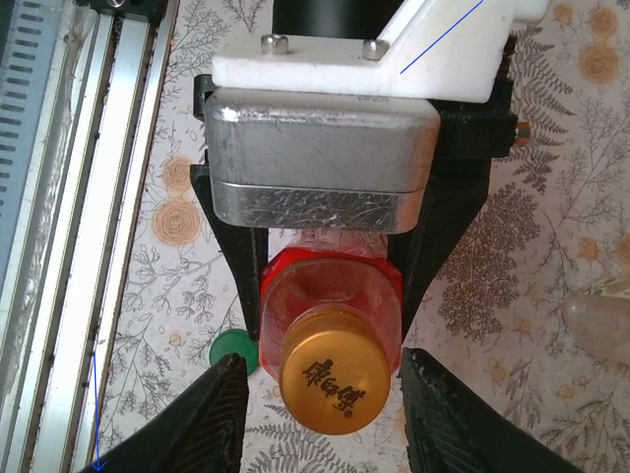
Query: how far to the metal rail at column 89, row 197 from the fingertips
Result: Approximately 29 cm
